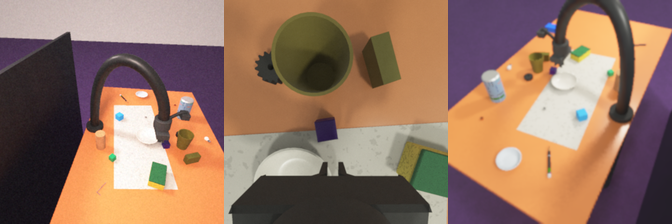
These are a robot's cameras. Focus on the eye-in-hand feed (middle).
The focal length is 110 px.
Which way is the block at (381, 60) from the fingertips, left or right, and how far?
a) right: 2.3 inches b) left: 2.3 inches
a) right: 2.3 inches
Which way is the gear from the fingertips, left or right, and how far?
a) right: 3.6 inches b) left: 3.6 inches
b) left: 3.6 inches
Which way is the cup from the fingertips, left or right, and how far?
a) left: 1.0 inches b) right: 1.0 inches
a) left: 1.0 inches
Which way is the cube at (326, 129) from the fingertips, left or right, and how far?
left: 0.4 inches
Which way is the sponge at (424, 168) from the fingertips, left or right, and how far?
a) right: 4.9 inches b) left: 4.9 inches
a) right: 4.9 inches
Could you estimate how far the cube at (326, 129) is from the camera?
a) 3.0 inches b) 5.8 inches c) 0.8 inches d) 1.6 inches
b) 5.8 inches
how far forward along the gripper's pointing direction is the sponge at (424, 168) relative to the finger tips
0.6 inches
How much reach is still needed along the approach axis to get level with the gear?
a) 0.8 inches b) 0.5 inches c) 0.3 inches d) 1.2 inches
d) 1.2 inches
